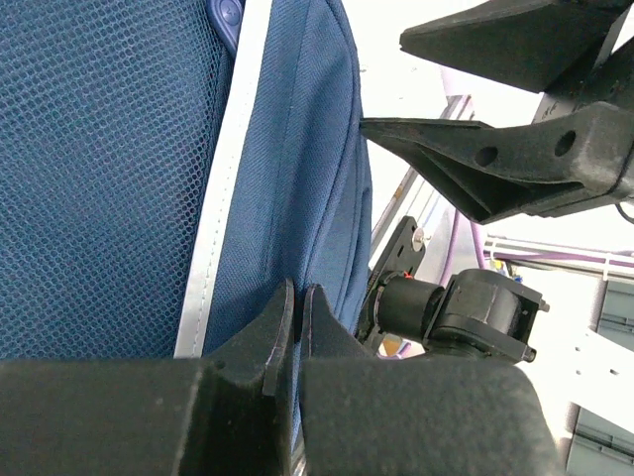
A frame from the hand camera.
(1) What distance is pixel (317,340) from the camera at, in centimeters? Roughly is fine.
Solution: Around 9 centimeters.
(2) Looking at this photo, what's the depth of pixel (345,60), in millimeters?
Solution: Around 155 millimeters.
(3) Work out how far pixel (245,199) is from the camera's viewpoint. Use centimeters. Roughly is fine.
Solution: Around 14 centimeters.
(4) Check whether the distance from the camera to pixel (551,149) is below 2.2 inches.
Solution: No.
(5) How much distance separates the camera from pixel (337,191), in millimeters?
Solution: Around 146 millimeters.
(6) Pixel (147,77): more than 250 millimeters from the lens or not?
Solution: No.
